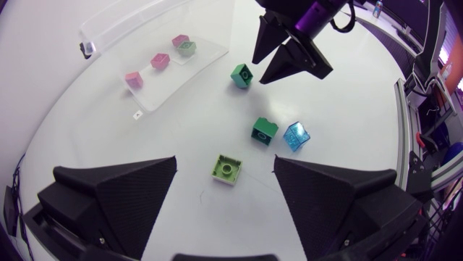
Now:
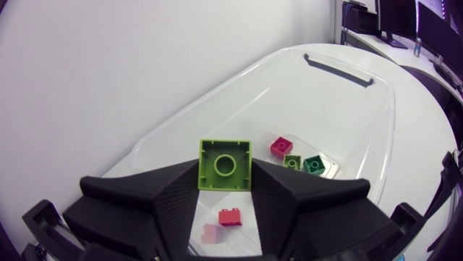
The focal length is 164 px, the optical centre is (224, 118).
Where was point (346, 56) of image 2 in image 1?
out of view
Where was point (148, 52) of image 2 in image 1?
out of view
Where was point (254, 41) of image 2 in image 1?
out of view
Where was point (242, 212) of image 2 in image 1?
[144, 81]
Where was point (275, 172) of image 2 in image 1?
on the gripper
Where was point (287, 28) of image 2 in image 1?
out of view
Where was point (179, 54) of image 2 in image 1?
out of view
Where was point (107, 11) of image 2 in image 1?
out of view
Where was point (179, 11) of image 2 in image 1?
out of view
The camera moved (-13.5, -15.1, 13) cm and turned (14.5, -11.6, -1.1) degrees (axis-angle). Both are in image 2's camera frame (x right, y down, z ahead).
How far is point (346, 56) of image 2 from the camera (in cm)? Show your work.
Same point in image 1: out of view, so can't triangulate
Depth ≈ 55.3 cm
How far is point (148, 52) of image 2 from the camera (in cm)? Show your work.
Same point in image 1: out of view, so can't triangulate
Depth ≈ 33.6 cm
